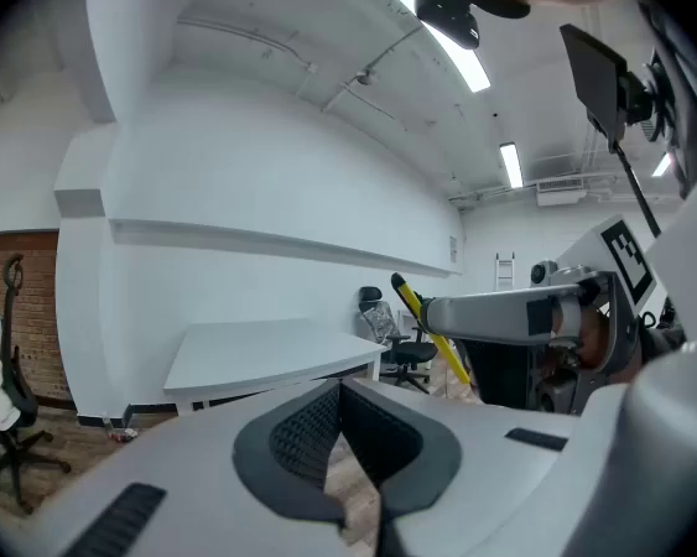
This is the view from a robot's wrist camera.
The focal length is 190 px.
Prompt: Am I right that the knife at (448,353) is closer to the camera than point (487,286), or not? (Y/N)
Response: Y

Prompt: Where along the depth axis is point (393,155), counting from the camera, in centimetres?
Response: 238.8 cm

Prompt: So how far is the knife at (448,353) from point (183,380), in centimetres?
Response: 72.5 cm

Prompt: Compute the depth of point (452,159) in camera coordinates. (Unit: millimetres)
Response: 2430 mm

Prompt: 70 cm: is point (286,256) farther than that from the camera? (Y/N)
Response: Y

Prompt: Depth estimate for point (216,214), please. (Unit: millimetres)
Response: 1095 mm

